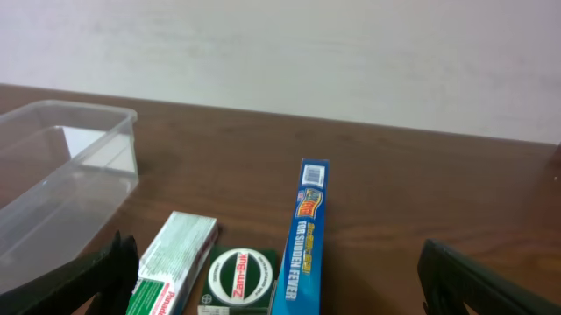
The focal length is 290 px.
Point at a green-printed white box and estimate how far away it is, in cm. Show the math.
Location: (176, 254)
Endpoints: (144, 254), (196, 278)
Size in the image = sqrt((196 - 144)^2 + (278 - 254)^2) = 57 px
Real size ≈ 5.2 cm
Depth = focal length * real size / size in the image = 290 * 5.2 / 57 = 26.5 cm
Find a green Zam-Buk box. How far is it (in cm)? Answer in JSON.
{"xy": [238, 284], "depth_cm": 24.2}
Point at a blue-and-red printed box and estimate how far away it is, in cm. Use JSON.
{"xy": [299, 283], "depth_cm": 15.4}
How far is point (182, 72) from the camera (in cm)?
59.0
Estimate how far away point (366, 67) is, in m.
0.552
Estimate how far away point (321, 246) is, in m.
0.181
